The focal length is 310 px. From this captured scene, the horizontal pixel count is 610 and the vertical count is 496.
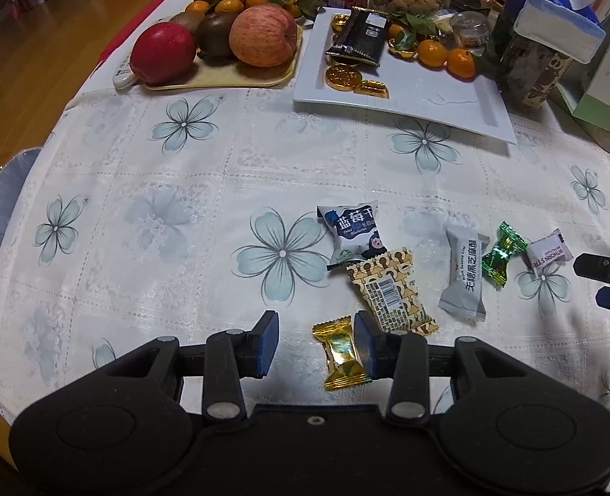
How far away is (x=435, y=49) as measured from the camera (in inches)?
12.27

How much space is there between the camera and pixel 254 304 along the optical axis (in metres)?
0.235

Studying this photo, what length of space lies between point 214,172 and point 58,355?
0.768ft

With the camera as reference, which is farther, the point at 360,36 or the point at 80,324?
the point at 360,36

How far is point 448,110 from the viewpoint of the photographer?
0.305m

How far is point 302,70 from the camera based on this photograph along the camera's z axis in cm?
30.2

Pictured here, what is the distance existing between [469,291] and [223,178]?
9.04 inches

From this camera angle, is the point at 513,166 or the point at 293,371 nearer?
the point at 293,371

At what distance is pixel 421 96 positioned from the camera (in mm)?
312

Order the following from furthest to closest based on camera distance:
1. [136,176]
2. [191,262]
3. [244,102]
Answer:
[244,102]
[136,176]
[191,262]

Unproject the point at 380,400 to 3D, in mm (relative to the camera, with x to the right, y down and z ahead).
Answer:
(55, 114, 209)

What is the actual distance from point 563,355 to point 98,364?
0.428 metres

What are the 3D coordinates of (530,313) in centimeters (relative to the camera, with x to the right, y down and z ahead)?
(20.6, 6.1, 22.8)

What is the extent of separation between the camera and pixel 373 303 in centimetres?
21.5

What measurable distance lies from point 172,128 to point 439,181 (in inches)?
10.98

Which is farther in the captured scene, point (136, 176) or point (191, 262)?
point (136, 176)

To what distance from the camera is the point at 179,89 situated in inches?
12.53

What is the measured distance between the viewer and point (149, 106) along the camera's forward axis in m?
0.310

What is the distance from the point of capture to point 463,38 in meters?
0.301

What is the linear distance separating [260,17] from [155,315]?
1.002 ft

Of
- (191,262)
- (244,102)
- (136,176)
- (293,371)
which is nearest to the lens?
(293,371)

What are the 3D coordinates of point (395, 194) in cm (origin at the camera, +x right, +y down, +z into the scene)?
(8.0, -4.8, 26.8)

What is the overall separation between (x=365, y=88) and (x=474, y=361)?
297 mm
